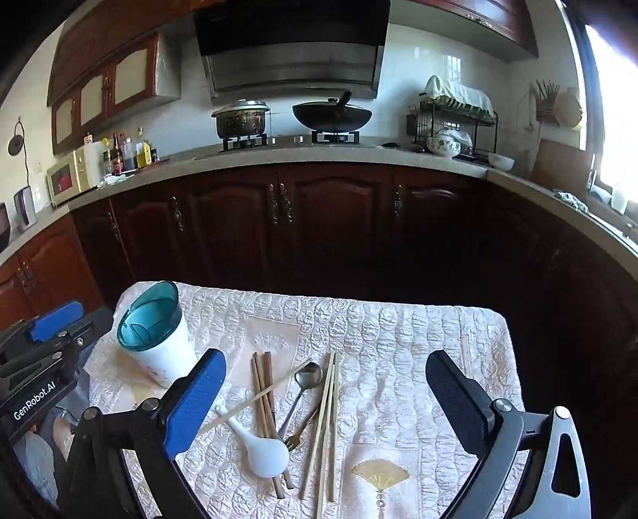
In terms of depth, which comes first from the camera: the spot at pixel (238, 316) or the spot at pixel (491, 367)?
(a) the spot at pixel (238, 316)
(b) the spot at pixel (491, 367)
b
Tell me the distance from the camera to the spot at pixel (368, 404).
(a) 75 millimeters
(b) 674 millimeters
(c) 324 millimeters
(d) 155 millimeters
c
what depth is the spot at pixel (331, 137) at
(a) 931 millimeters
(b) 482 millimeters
a
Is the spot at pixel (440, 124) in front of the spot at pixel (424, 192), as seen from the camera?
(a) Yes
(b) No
b
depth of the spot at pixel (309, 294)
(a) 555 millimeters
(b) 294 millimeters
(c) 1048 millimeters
c
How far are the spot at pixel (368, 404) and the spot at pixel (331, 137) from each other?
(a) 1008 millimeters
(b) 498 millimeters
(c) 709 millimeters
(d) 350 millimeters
a
